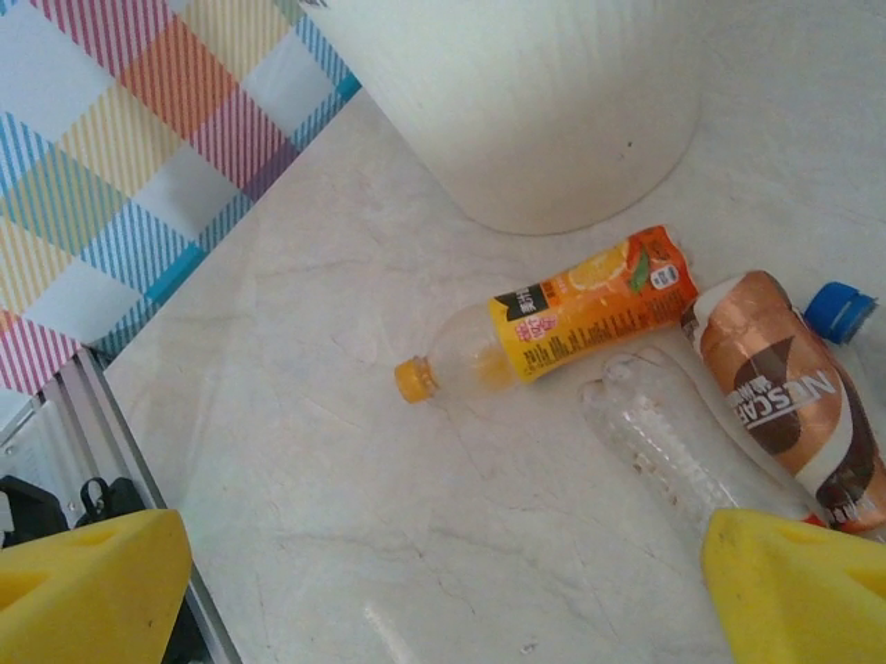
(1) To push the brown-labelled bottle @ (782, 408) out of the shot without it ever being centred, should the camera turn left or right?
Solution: Left.
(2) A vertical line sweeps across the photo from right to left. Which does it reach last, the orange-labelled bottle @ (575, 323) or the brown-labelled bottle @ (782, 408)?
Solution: The orange-labelled bottle.
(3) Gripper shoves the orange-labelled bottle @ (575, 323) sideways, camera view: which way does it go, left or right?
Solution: Right.
